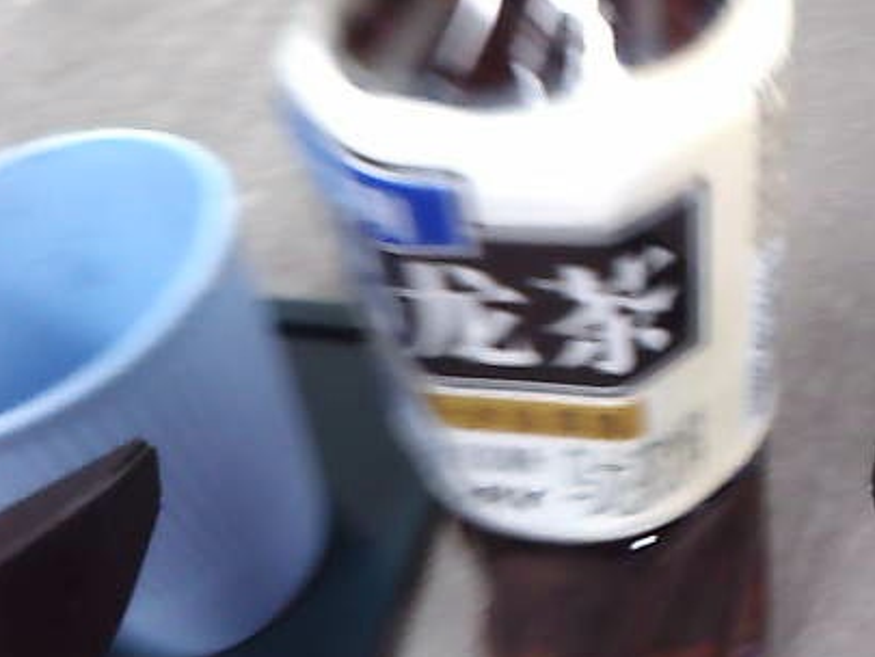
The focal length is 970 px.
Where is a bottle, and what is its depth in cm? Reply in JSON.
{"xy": [532, 81], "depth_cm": 9.6}
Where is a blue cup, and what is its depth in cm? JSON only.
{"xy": [52, 307], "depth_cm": 23.7}
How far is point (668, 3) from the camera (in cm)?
9.6
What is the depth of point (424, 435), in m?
0.141
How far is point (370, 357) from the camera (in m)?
0.302
